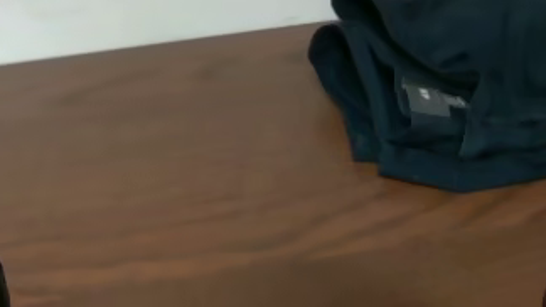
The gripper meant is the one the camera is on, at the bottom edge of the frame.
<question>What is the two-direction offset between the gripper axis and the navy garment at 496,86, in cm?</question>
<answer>17 cm right, 9 cm down</answer>
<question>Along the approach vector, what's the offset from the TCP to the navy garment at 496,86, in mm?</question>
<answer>roughly 308 mm</answer>
